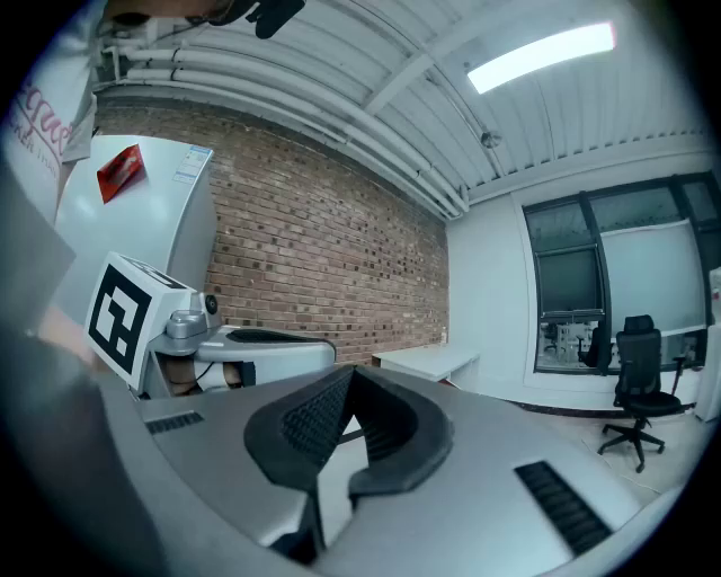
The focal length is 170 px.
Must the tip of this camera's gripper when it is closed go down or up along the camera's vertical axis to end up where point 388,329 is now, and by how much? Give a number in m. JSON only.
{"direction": "down", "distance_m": 0.376}

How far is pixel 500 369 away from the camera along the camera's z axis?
1.567m

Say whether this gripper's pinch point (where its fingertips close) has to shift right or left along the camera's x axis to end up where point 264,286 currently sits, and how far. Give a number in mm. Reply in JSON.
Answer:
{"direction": "left", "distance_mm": 568}

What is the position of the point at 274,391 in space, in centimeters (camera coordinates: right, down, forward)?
(-3.8, 4.9, 6.5)

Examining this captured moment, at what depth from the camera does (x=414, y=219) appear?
195.1cm

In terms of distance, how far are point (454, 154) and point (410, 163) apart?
1.971ft

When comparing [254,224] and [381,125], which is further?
[381,125]

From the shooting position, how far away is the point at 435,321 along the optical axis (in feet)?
6.669

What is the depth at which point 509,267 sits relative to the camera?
1.693m

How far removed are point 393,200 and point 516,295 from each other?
1850 millimetres

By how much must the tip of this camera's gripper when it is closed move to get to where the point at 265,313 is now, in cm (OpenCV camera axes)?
(-55.9, 13.4, 85.1)

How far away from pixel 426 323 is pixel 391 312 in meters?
0.631

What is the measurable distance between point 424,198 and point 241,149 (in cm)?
214.7

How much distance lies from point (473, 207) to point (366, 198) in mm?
1787

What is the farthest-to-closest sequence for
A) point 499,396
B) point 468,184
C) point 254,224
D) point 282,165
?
point 468,184 > point 499,396 > point 282,165 > point 254,224

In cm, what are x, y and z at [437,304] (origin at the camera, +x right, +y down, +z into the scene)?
(104.5, 28.2, 209.6)

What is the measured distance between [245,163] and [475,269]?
107.62 inches

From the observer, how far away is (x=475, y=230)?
6.879 feet

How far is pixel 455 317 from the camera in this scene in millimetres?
2197

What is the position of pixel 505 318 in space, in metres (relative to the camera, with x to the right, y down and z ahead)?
(1.788, 0.425, 1.662)

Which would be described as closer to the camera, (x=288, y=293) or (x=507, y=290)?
(x=288, y=293)

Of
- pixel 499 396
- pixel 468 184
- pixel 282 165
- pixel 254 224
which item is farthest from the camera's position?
pixel 468 184

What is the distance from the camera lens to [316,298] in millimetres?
1159

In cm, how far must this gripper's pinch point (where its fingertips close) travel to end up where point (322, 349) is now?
3.5

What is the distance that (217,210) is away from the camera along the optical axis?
81.2 centimetres

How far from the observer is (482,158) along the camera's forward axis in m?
1.538

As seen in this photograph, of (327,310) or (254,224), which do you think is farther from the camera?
(327,310)
